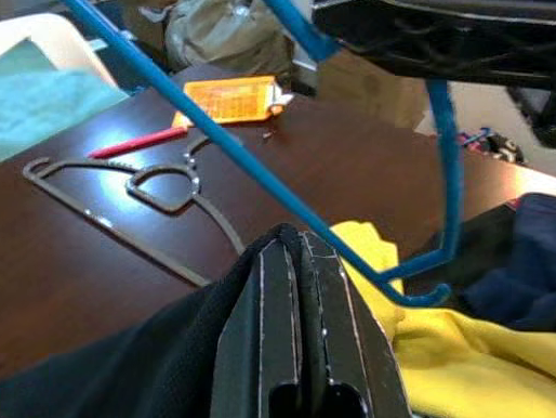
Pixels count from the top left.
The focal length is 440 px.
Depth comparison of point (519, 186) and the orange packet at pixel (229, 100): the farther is the orange packet at pixel (229, 100).
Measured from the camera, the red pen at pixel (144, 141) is 20.5 inches away.
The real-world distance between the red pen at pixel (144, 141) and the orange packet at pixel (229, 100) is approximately 5.4 inches.
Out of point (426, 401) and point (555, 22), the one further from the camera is point (426, 401).
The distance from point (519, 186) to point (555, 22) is 15.1 inches.
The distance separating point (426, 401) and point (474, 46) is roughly 7.1 inches.
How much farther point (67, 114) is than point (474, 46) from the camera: 24.5 inches.
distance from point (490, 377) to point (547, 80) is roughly 6.7 inches
